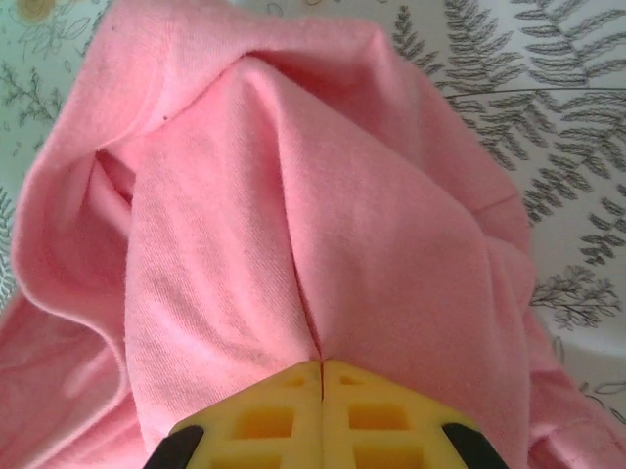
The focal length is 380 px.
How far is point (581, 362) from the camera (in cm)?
10.7
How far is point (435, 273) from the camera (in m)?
0.10
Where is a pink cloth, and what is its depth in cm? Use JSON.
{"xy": [257, 197], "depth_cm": 9.4}
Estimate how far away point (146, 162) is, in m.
0.11
